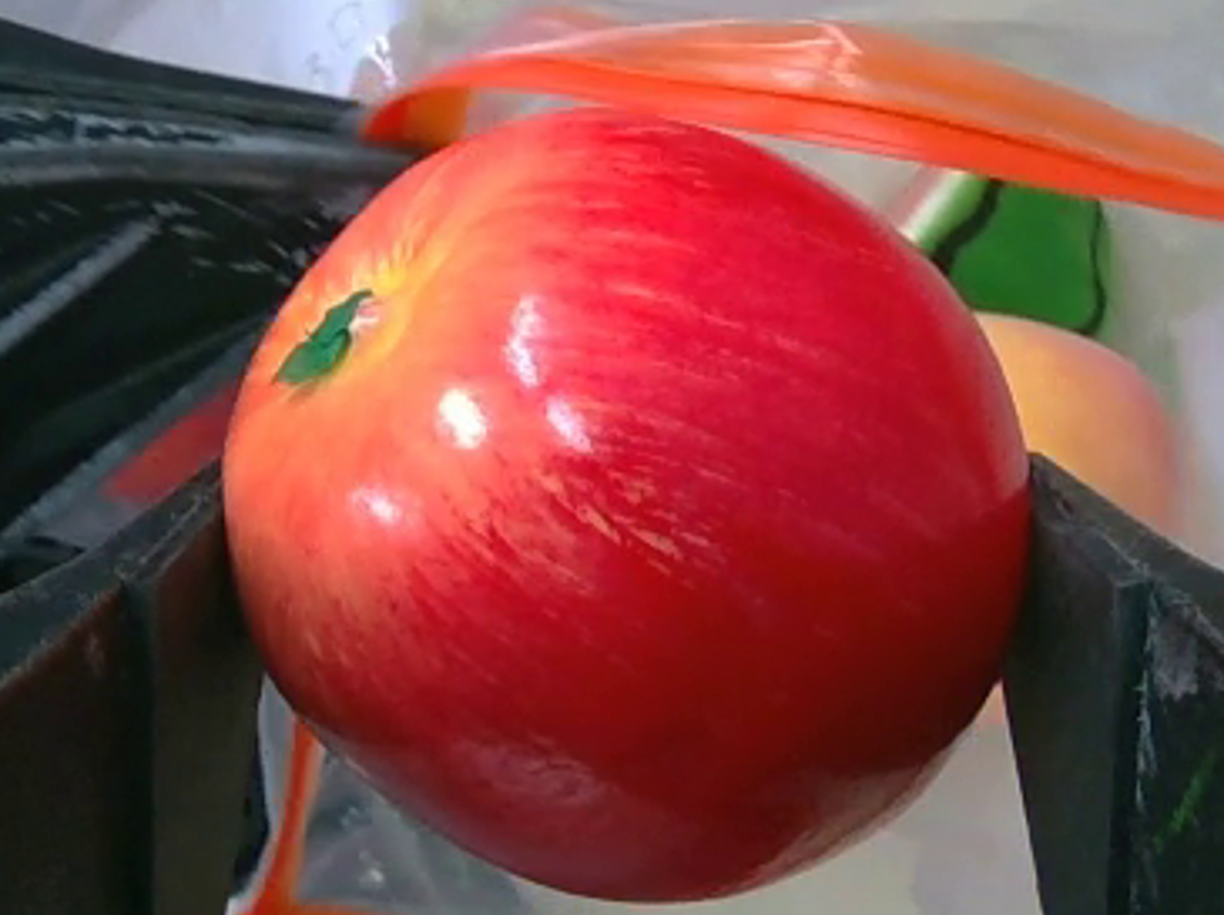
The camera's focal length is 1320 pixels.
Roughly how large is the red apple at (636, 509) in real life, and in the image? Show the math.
Actual span ≈ 7.0 cm
Edges: (316, 266), (946, 746)
Apparent span = √((946 − 316)² + (746 − 266)²) = 792 px
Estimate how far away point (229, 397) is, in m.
0.167
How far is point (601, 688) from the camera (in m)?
0.099
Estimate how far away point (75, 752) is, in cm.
8.7
